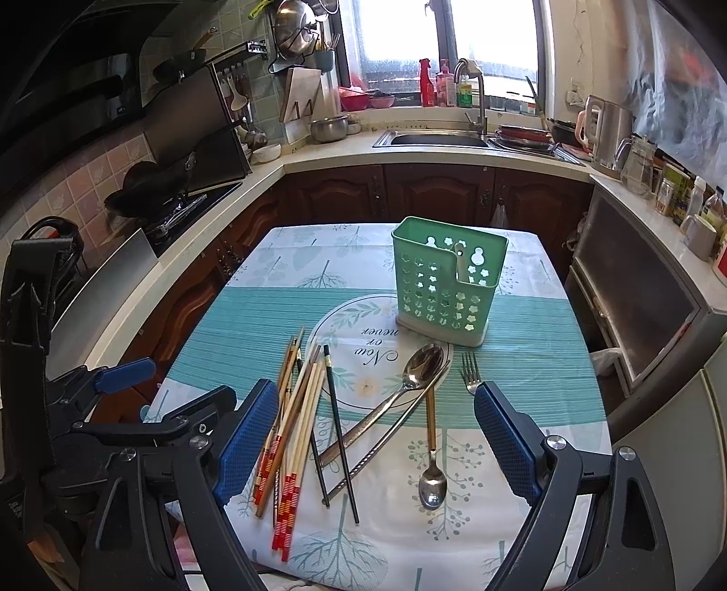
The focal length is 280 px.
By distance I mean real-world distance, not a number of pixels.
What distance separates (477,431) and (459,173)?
786mm

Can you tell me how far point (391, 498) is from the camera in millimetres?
240

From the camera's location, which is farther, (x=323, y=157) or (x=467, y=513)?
(x=323, y=157)

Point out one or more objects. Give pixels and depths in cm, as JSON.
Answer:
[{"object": "small gold-handled spoon", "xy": [432, 482], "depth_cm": 23.8}]

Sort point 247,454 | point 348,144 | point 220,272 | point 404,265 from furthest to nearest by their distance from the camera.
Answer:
point 348,144 > point 220,272 > point 404,265 > point 247,454

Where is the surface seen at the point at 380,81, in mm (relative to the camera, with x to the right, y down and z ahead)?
(28, -1232, 1106)

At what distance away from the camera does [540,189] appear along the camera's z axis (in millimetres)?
755

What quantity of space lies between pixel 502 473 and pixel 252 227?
0.834 meters

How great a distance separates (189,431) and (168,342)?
0.511m

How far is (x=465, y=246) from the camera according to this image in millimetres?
334

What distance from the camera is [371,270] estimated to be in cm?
50.8

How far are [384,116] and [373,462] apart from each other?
1418 millimetres

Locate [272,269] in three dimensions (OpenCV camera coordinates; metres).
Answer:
(-0.212, -0.089, 0.550)

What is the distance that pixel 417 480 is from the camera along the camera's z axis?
0.827 feet

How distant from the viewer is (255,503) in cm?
23.2

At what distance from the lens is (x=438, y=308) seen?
34.6cm

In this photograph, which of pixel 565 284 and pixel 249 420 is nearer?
pixel 249 420

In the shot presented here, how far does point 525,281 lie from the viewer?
0.451 metres
